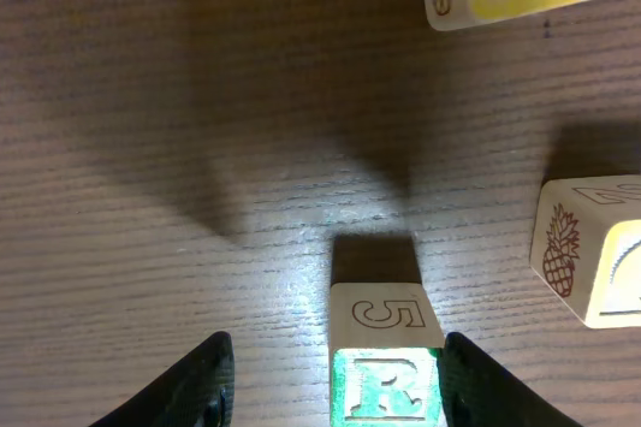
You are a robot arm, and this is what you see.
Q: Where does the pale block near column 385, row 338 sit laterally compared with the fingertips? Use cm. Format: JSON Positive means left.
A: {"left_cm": -1.4}
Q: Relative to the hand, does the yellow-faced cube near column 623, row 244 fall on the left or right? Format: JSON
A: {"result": "right"}
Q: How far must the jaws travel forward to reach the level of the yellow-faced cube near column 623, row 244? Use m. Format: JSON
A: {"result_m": 0.006}
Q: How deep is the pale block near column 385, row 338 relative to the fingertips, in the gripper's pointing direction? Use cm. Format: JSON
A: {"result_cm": 0.6}
